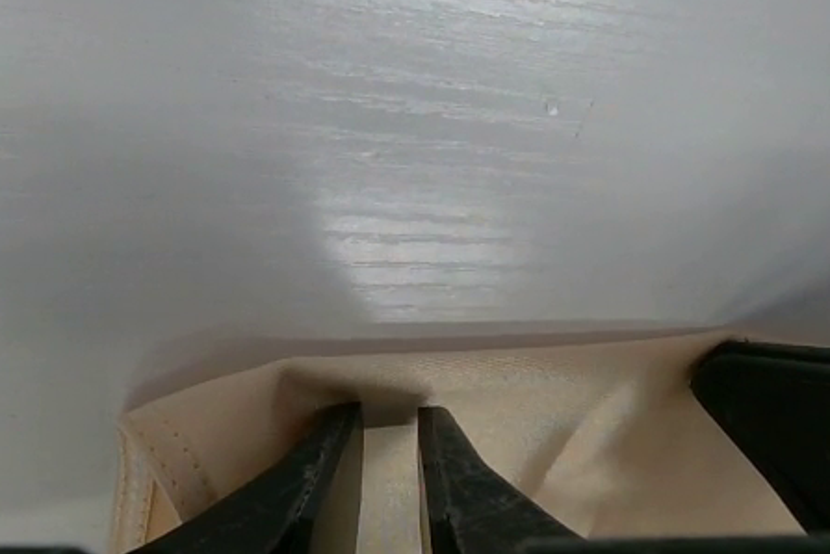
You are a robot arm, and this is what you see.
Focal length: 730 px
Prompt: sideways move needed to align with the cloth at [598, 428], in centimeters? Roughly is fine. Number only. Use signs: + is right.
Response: 5

